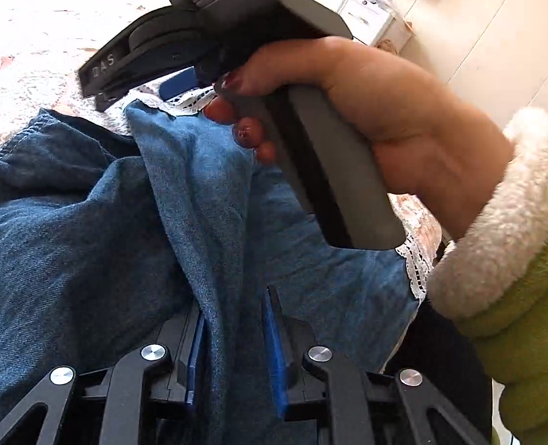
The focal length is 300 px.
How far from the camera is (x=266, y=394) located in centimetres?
11.2

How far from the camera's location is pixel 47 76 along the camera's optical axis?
0.595 ft

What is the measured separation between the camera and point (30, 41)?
0.661ft

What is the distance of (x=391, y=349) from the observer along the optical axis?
18.4 centimetres

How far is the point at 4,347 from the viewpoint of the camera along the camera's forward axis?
5.7 centimetres

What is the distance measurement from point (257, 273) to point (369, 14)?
137.6 centimetres

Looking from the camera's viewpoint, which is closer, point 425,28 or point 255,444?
point 255,444

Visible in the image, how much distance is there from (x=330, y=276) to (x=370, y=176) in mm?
78

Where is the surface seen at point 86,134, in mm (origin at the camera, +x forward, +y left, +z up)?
(128, 95, 46)

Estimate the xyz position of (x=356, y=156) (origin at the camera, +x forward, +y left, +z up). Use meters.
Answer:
(0.117, -0.034, 0.027)

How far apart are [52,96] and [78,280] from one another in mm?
184

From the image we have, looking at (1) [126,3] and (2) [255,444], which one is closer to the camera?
(2) [255,444]

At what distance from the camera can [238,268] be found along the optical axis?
0.133 meters

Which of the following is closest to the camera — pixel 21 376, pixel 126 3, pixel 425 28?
pixel 21 376

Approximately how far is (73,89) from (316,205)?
0.215m

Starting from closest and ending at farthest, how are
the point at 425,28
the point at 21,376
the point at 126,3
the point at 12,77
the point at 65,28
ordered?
the point at 21,376 → the point at 12,77 → the point at 65,28 → the point at 126,3 → the point at 425,28

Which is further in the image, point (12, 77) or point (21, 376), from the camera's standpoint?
point (12, 77)

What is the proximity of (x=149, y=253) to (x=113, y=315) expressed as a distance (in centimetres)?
3.0

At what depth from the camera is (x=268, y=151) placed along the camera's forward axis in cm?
14.2

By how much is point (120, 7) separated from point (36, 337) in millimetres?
568

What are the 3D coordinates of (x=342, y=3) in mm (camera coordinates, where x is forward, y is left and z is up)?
(1094, -352, 1002)

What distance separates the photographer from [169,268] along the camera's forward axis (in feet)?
0.373

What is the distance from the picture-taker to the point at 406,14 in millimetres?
1216
